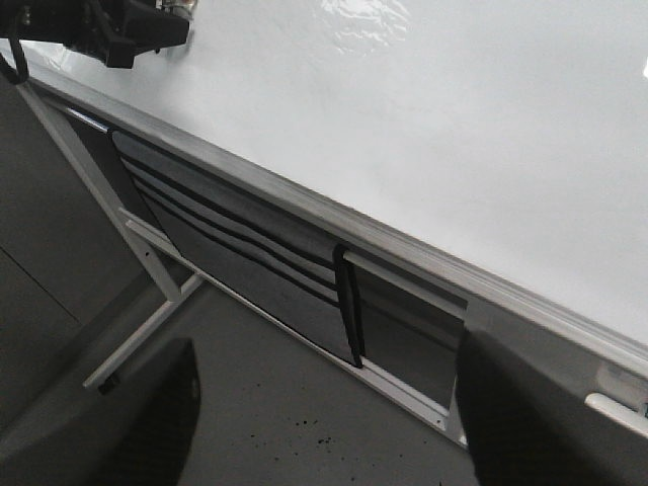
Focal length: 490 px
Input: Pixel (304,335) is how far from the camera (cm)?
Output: Roughly 77.2 centimetres.
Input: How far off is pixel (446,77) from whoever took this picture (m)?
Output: Roughly 0.316 metres.
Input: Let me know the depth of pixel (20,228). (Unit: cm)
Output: Roughly 94.5 centimetres.
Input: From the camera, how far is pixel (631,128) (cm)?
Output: Roughly 26.4 centimetres.
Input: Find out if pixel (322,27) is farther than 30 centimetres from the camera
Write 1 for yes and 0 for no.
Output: 1
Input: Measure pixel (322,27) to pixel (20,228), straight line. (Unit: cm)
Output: Roughly 83.3 centimetres.
